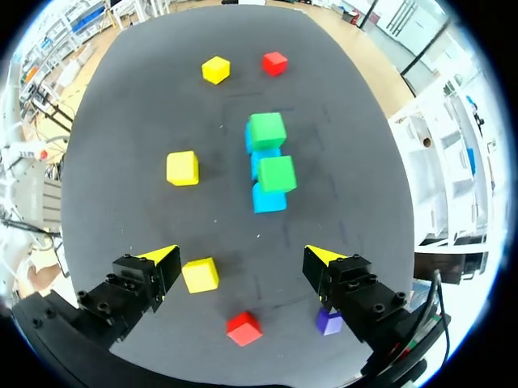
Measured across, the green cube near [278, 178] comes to 1.3 inches.
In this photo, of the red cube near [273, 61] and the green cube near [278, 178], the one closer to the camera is the green cube.
